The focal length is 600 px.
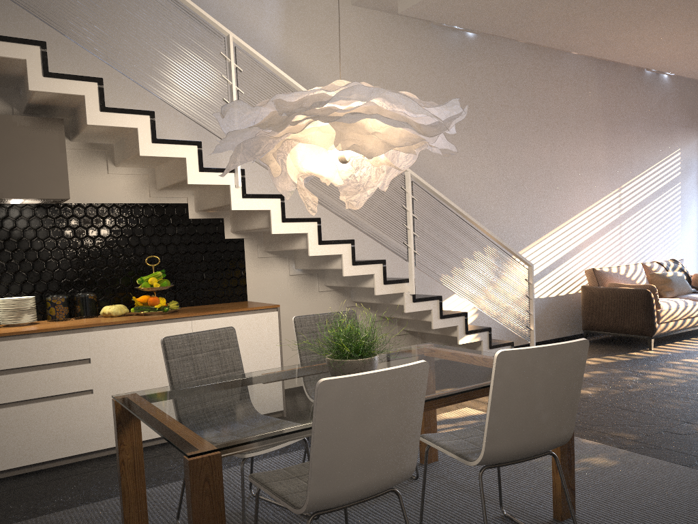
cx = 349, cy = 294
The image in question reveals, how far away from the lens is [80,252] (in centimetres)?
440

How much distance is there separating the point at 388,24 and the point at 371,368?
14.4ft

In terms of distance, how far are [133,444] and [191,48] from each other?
2546 millimetres

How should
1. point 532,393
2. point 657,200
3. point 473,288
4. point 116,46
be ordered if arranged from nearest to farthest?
point 532,393, point 116,46, point 473,288, point 657,200

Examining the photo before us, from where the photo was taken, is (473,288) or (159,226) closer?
(159,226)

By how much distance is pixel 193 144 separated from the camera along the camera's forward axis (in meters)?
3.93

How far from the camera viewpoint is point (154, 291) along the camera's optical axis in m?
4.39

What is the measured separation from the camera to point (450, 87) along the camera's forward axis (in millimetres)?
6348

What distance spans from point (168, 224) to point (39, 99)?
1.27m

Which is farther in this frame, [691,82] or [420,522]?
[691,82]

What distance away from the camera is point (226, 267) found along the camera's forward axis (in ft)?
16.5

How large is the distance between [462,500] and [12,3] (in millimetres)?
4301

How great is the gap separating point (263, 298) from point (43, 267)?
173 centimetres

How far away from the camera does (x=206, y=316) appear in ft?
14.3

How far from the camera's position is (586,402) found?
15.5 feet

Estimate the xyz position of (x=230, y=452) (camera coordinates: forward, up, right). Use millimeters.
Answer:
(1914, -499, -377)

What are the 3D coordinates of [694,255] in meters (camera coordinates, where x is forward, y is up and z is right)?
(9.21, 0.61, 5.27)

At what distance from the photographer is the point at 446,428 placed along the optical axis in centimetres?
422

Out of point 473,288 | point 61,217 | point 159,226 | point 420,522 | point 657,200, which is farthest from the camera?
point 657,200

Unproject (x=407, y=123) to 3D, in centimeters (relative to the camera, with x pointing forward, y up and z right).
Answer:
(218, 62, 21)

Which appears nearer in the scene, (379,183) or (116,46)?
(379,183)

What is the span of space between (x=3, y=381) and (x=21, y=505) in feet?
2.59

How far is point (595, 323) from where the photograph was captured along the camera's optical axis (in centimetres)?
722
